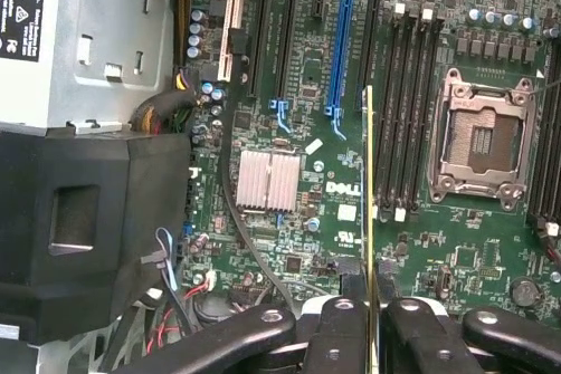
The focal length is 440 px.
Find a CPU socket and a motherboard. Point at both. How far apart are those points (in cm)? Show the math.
CPU socket: pixel (482, 122), depth ≈ 33.6 cm
Motherboard: pixel (457, 32), depth ≈ 33.5 cm
Difference across the image ≈ 7.1 cm
Depth difference = 33.6 − 33.5 = 0.1 cm
Distance = √(difference across the image² + depth difference²) = √(7.1² + 0.1²) = 7.1 cm
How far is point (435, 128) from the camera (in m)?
0.34
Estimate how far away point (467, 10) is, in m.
0.33
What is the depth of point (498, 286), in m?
0.35
